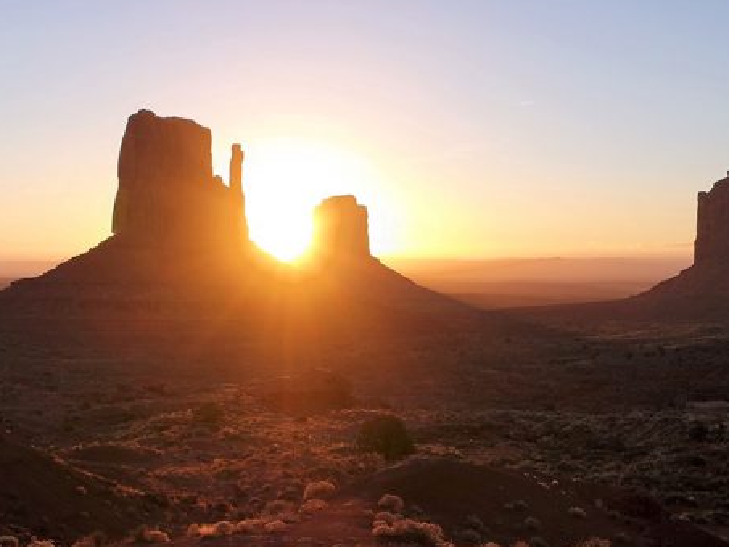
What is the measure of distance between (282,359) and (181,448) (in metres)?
40.2

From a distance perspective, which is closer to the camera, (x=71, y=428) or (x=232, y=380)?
(x=71, y=428)

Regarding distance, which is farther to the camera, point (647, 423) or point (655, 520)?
point (647, 423)

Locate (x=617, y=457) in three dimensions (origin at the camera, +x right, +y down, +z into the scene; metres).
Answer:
(11.63, 8.48, 39.22)

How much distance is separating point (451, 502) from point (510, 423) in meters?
26.0

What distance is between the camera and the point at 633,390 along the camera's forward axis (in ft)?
197

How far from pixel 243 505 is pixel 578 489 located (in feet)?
35.8

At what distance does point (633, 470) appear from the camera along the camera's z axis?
36.2 meters

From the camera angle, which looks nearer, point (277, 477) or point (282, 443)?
point (277, 477)

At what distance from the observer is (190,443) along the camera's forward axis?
42019 millimetres

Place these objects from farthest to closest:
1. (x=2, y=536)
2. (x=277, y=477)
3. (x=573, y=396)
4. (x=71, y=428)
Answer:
1. (x=573, y=396)
2. (x=71, y=428)
3. (x=277, y=477)
4. (x=2, y=536)

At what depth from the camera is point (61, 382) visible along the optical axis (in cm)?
6493

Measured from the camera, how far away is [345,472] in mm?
34571

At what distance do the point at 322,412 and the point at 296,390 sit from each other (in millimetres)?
4568

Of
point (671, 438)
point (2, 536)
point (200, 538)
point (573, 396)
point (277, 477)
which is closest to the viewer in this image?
point (200, 538)

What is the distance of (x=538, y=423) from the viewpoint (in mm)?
48359

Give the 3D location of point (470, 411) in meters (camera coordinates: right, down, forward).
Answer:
(6.86, 8.75, 55.09)

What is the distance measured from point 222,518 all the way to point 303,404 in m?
26.1

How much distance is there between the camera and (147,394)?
60.1 m

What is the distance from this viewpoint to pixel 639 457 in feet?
127

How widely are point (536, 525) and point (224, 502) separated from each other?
11503mm

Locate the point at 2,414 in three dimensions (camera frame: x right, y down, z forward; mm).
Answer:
(-19644, 7695, 50659)

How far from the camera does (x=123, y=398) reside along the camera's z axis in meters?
58.7
